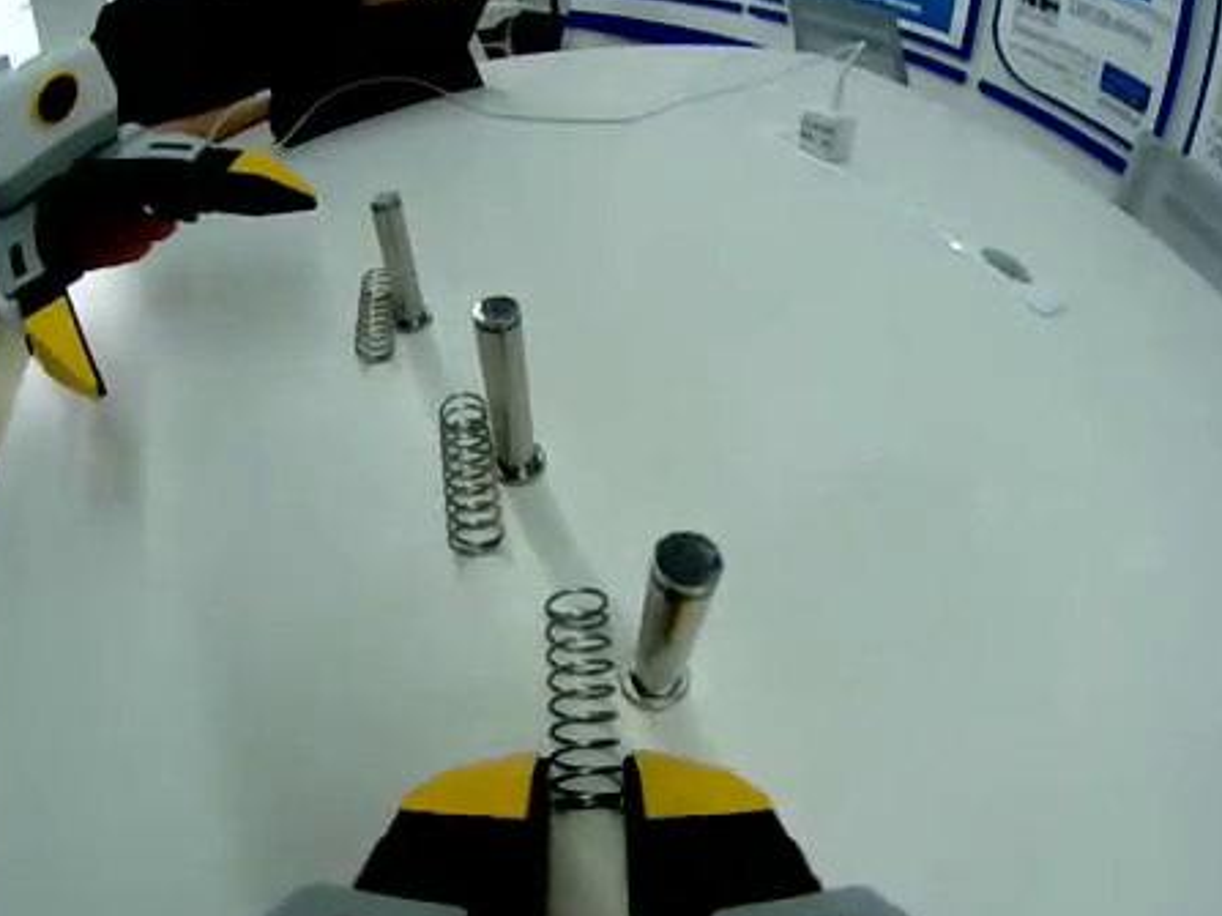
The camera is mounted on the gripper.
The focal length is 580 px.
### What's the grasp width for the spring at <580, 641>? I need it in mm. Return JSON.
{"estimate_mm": 16}

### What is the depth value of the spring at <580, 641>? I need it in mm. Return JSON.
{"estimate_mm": 141}

